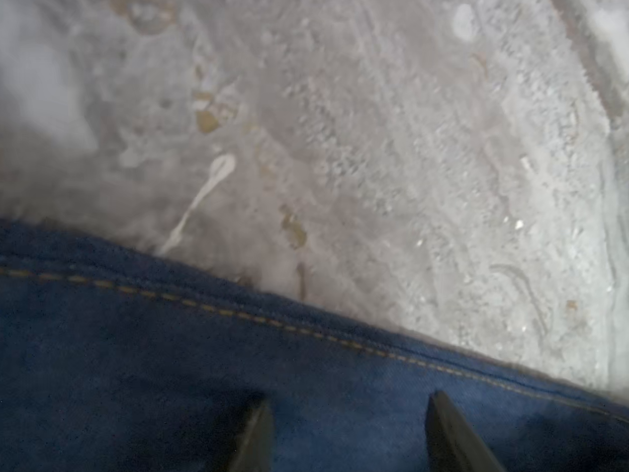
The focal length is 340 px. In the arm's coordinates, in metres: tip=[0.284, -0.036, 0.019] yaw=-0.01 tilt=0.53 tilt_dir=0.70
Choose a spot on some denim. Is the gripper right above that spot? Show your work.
Denim: at (74, 365)
Spot straight below the gripper: (330, 393)
Offset right in the picture ≈ -0.062 m
Offset up in the picture ≈ 0.023 m
Picture right, in the arm's axes = (cos(yaw), sin(yaw)) = (cos(-0.01), sin(-0.01)) = (1.000, -0.010)
Picture up, in the arm's axes = (-sin(yaw), cos(yaw)) = (0.010, 1.000)
Move = offset right × picture right + offset up × picture up = -0.062 × (1.000, -0.010) + 0.023 × (0.010, 1.000) = (-0.062, 0.024) m
Goal = tip + move = (0.284, -0.036) + (-0.062, 0.024) = (0.222, -0.012) m
Length of the move = √((-0.062)² + 0.024²) = 0.066 m
Lined up (within 0.02 m)? 0.066 ≥ 0.02, so no
